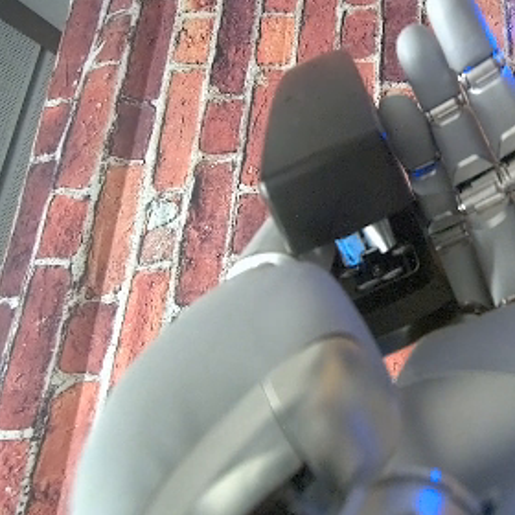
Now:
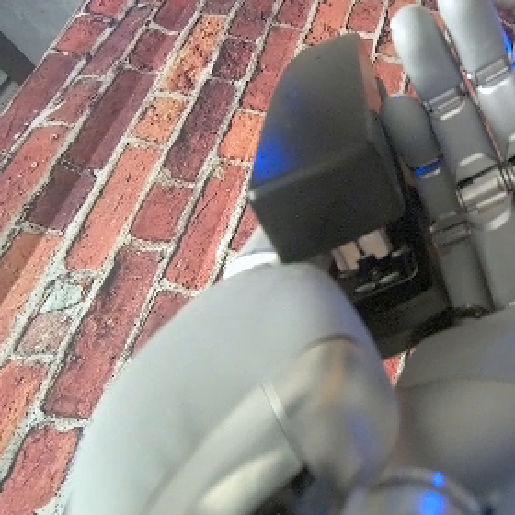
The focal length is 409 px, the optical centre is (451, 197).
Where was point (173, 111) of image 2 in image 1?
[204, 30]
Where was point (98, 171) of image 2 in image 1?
[155, 102]
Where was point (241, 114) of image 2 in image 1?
[268, 19]
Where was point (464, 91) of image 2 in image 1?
moved
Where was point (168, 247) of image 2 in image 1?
[236, 156]
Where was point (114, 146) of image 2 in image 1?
[162, 75]
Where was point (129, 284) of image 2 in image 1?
[213, 194]
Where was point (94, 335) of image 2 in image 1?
[198, 240]
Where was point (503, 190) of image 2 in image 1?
moved
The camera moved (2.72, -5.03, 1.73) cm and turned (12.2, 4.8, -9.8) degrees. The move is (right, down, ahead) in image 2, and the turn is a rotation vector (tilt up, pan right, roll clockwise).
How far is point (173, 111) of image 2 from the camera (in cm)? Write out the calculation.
Same point in image 1: (204, 30)
Lens distortion: small, but non-square pixels can throw off triangulation
Estimated depth ≈ 67.0 cm
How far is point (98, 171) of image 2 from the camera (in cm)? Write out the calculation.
Same point in image 1: (155, 102)
Lens distortion: small, but non-square pixels can throw off triangulation
Estimated depth ≈ 60.8 cm
